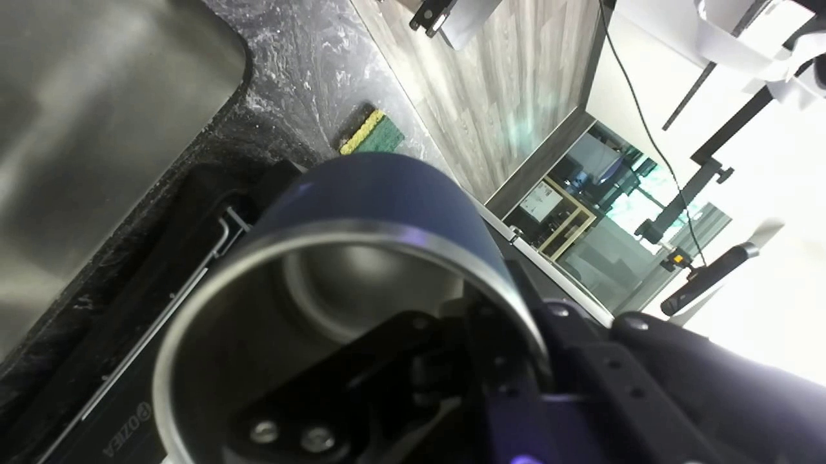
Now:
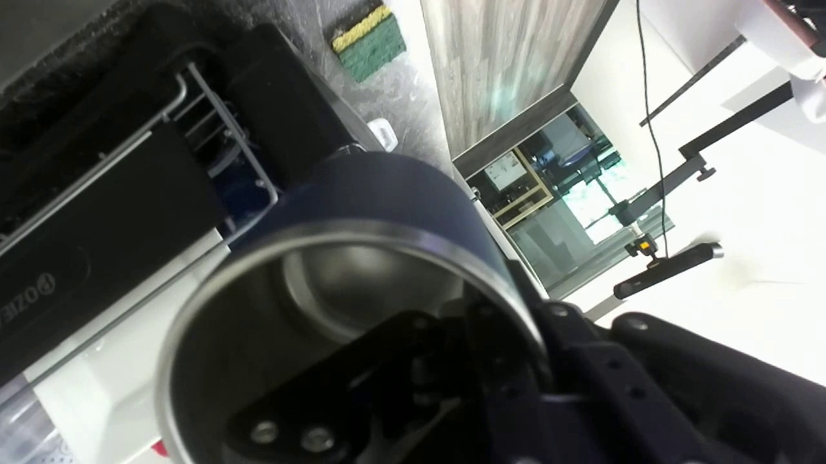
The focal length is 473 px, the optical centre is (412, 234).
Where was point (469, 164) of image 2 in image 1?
[503, 204]
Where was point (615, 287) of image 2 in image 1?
[664, 303]
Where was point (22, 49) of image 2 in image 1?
[101, 224]
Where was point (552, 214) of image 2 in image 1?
[601, 233]
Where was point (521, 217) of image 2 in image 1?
[569, 243]
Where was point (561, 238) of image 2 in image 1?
[616, 255]
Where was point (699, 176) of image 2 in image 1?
[719, 179]
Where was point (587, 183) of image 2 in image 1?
[628, 194]
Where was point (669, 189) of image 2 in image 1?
[690, 198]
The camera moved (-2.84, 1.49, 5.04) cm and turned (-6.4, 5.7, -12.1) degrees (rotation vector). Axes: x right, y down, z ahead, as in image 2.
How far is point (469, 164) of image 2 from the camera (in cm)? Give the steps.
Match in image 1: (503, 204)
Lens distortion: small
Without the rotation = (503, 204) rotated by (6.4, -5.7, 12.1) degrees = (466, 166)
Shift in x = 466 - 469 = -3 px, too small to triangulate
Depth by eye: about 580.1 cm
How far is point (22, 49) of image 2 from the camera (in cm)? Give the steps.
Match in image 1: (101, 224)
Lens distortion: small
Without the rotation = (101, 224) rotated by (6.4, -5.7, 12.1) degrees = (39, 92)
Shift in y = 92 - 49 = 43 px
Pixels from centre = 92 - 234 = -142 px
Depth = (focal length * move down - pixels from centre * move ahead) / shift = (473 * 1.49 - (-142) * 5.04) / 43 = (704.77 - (-715.68)) / 43 = 1420.45 / 43 = 33.0 cm
